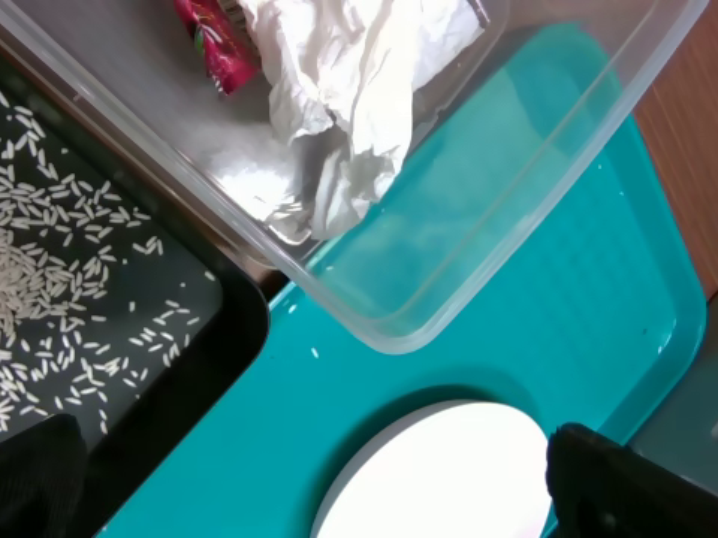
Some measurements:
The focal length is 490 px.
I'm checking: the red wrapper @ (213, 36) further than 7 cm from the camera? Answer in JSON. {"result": true}
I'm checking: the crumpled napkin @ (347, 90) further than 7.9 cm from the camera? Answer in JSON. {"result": true}
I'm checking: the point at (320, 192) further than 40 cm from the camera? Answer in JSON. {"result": false}
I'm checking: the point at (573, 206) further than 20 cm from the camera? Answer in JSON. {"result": true}
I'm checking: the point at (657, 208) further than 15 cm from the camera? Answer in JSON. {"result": true}
